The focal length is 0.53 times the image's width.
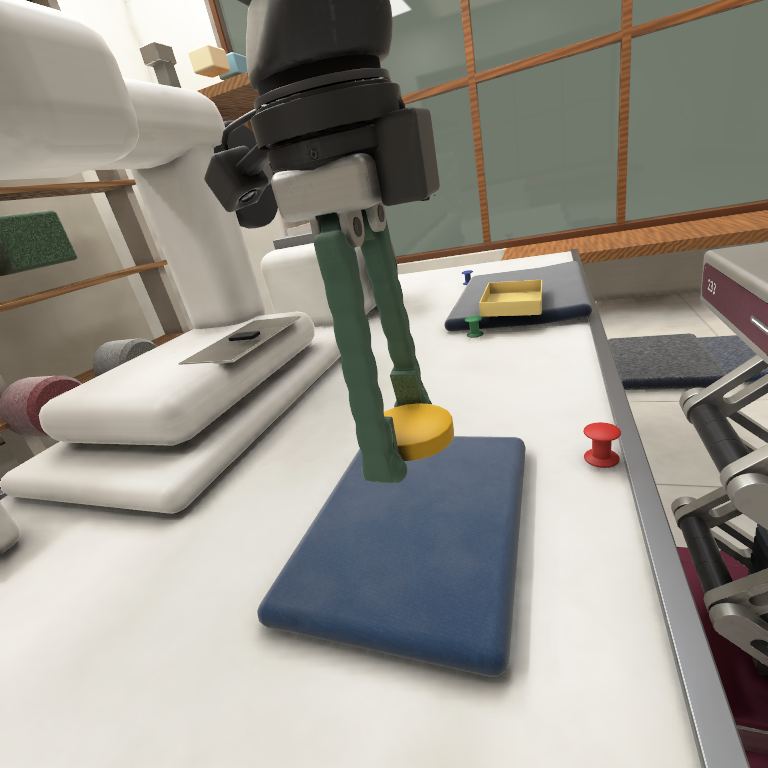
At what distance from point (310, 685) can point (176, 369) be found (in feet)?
1.948

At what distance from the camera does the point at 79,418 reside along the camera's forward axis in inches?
28.08

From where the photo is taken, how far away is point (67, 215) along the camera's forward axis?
279.4 centimetres

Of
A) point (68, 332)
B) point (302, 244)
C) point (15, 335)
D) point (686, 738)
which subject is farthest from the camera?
point (68, 332)

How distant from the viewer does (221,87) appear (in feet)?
8.705

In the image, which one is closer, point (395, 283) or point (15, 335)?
point (395, 283)

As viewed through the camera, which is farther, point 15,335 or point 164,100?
point 15,335

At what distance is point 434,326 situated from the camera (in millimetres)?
1178

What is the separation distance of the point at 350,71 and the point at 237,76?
122.73 inches

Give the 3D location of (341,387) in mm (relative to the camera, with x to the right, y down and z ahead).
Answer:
(-92, 8, 923)

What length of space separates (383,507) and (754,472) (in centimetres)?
47.3

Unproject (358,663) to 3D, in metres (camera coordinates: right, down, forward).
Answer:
(-0.022, 0.243, 0.371)

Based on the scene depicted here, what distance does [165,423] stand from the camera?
2.142 ft

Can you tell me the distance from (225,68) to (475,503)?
3.273 metres

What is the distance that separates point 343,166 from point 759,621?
0.837 m

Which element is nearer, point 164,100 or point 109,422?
point 109,422

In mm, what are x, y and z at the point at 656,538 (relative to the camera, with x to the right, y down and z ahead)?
(266, 151, 417)

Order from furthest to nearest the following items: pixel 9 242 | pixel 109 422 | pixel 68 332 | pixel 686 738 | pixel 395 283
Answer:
pixel 68 332 → pixel 9 242 → pixel 109 422 → pixel 686 738 → pixel 395 283

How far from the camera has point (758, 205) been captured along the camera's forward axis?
2.843 meters

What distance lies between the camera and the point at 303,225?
3.177 m

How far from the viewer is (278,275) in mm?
1324

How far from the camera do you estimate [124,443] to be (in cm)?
72.1

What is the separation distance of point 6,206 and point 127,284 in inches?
31.70
